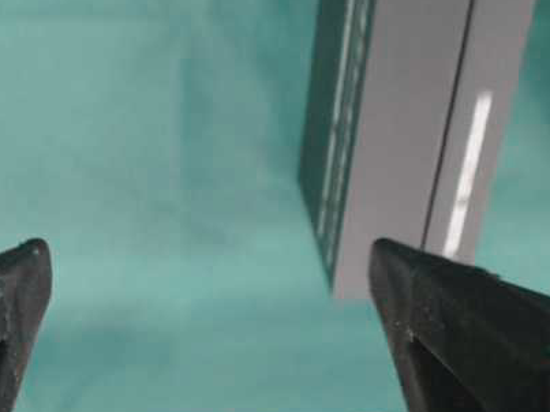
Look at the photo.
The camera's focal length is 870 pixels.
In this image, the depth of the point at [128, 373] is roughly 44.7 centimeters.
Comparing how far the point at [48, 238] and the point at [317, 363] are from the camera, the farther is the point at [317, 363].
In camera coordinates, the point at [356, 334] has a depth of 45.6 centimeters.
Relative to the camera, the point at [145, 30] is deeper than the point at [14, 288] by 20.8 centimeters.
In the real scene, the point at [145, 30] and the point at [14, 288] are separated by 22.5 centimeters, point to point.
